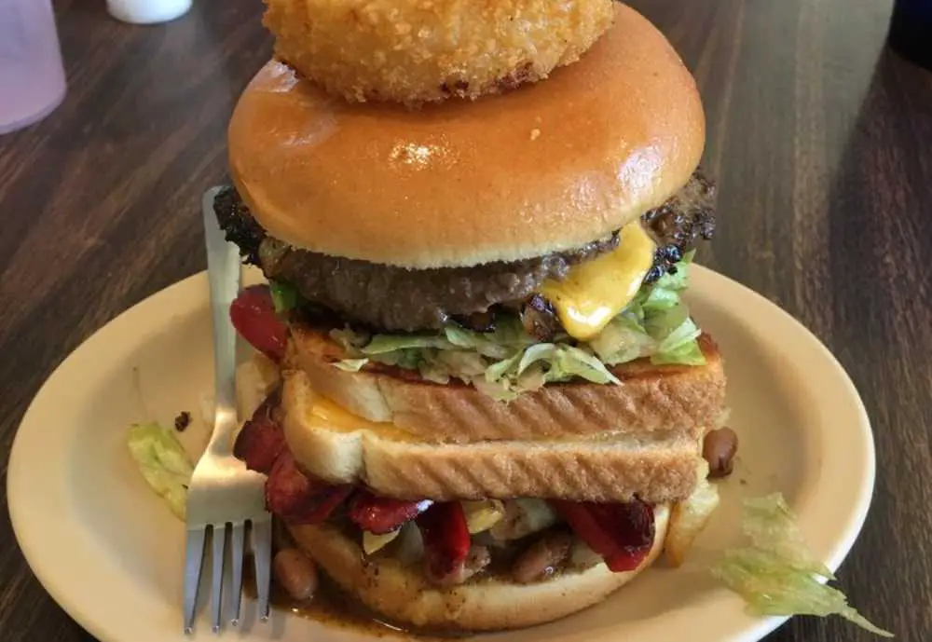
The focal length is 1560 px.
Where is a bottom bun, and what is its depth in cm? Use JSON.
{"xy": [468, 597], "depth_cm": 42.9}
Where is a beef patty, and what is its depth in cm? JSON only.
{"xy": [452, 284], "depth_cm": 39.9}
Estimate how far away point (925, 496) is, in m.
0.471
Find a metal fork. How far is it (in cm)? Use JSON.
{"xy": [218, 468], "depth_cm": 47.0}
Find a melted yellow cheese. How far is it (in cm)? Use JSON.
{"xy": [601, 284], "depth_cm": 41.1}
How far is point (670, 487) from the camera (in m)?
0.428
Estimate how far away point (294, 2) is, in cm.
39.7
